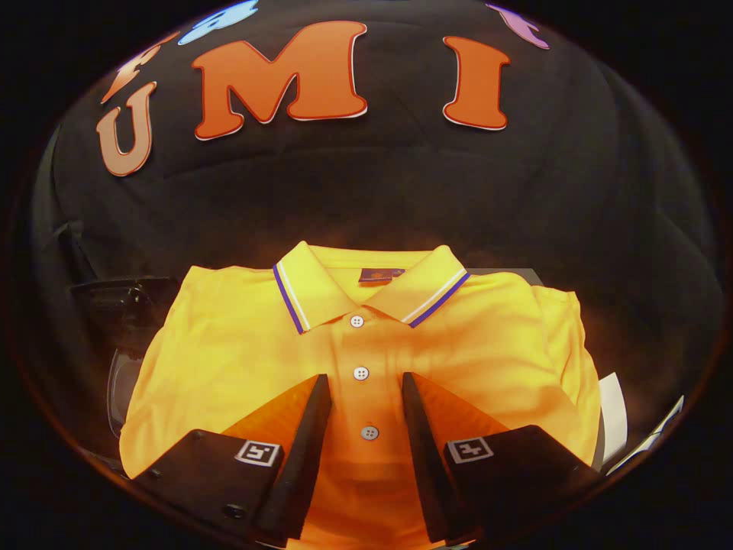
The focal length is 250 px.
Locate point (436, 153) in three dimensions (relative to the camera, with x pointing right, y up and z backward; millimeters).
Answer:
(152, 305, -459)

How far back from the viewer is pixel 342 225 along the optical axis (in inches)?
22.95

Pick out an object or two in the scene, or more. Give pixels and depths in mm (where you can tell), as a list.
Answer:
- black cloth wall (558, 191): 508 mm
- folded yellow polo shirt (360, 352)

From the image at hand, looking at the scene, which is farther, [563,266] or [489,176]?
[563,266]

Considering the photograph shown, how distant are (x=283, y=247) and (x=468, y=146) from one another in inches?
21.09

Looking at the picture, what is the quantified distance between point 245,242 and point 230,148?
28.9 centimetres

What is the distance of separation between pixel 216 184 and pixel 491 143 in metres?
0.653

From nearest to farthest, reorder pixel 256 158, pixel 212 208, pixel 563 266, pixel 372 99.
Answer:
pixel 372 99 < pixel 256 158 < pixel 212 208 < pixel 563 266

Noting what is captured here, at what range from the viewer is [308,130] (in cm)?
40.9

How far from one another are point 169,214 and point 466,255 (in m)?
0.863

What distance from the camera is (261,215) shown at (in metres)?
0.543

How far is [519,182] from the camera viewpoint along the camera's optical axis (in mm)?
499

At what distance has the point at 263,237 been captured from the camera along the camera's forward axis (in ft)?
1.931

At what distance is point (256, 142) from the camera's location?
1.351ft

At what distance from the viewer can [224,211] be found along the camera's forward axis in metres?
0.525

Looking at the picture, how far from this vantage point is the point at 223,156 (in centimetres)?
42.0

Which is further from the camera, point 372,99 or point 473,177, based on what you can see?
point 473,177

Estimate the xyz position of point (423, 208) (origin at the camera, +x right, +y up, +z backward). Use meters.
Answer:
(0.136, 0.184, -0.559)
